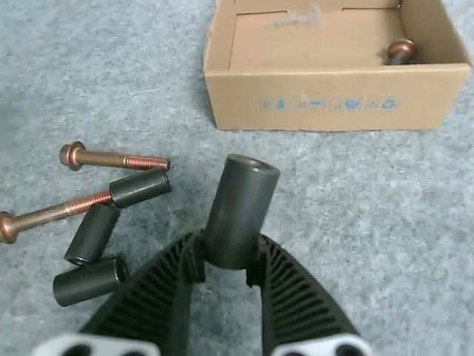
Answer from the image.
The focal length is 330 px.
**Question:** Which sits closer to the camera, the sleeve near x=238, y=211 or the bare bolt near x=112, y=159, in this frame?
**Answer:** sleeve

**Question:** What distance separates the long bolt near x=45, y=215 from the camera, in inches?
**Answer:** 8.2

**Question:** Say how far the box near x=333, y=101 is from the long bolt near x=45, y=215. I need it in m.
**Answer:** 0.193

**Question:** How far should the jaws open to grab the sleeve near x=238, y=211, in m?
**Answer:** 0.018

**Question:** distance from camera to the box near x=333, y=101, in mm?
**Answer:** 211

